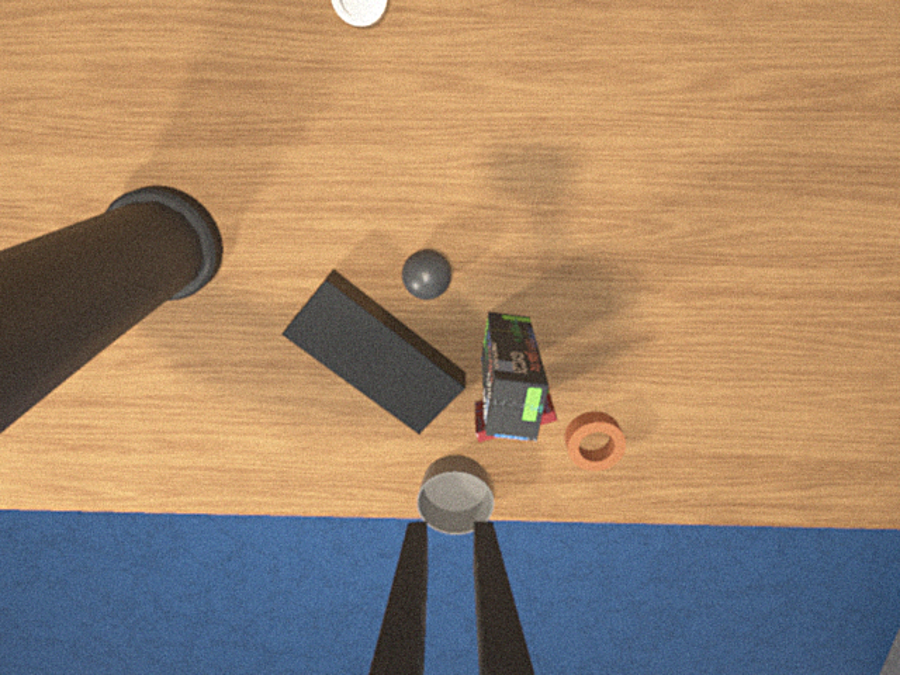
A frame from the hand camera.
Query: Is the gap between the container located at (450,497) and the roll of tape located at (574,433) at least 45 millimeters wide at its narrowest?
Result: Yep.
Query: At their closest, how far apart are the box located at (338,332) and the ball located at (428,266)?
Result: About 32 millimeters.
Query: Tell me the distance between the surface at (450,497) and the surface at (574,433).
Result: About 137 millimeters.
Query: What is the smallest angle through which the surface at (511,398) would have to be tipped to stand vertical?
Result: About 90 degrees.
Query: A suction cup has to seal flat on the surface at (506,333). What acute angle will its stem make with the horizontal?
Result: About 0 degrees.
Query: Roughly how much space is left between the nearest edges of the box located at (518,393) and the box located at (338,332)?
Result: About 19 millimeters.
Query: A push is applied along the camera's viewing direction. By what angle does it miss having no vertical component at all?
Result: About 67 degrees.
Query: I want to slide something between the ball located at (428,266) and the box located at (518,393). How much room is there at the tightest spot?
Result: About 43 millimeters.
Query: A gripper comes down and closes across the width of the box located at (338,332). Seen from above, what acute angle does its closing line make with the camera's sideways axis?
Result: About 52 degrees.
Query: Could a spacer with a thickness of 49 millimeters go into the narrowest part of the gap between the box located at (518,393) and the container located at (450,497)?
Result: Yep.
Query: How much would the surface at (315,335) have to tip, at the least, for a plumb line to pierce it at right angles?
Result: About 0 degrees.
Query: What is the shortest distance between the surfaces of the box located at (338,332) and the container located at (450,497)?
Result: About 43 millimeters.
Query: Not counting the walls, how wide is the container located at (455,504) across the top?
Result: About 68 millimeters.
